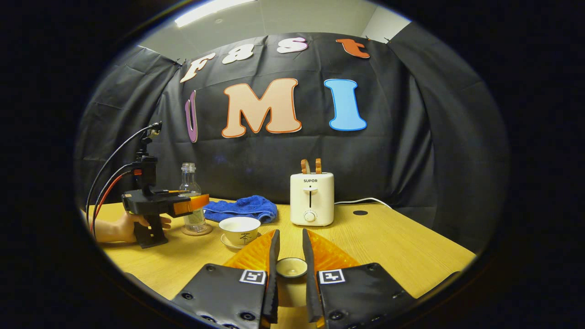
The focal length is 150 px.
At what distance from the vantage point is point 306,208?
0.39 metres

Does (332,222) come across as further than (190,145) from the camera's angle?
No

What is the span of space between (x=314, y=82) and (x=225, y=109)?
0.47 m

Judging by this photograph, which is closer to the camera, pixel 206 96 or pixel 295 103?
pixel 295 103

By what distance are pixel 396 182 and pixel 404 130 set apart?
279 millimetres

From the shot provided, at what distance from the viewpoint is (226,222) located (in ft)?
0.94

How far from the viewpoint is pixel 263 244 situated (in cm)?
10.7

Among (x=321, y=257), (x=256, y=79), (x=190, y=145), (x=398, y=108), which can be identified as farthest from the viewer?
(x=190, y=145)

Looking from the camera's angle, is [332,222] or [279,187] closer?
[332,222]

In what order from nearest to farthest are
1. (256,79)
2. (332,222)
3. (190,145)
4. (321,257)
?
(321,257), (332,222), (256,79), (190,145)

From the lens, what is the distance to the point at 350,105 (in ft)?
1.83

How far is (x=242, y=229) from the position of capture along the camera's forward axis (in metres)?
0.29

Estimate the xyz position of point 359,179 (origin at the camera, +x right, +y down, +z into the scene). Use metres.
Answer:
(0.286, 0.054, 0.579)

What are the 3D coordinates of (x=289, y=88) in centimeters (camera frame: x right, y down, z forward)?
(-1.5, -42.2, 58.7)

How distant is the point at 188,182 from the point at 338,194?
0.56 metres

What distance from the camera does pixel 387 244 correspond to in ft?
0.75

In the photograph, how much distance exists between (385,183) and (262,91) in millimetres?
761

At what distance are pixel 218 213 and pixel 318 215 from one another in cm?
32.6

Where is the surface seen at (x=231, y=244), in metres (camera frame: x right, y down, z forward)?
(-0.131, 0.186, 0.252)

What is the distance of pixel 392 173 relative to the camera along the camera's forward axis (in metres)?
0.54

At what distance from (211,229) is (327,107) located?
68.1 centimetres

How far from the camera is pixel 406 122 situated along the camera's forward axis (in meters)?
0.50

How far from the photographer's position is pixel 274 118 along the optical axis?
608 mm
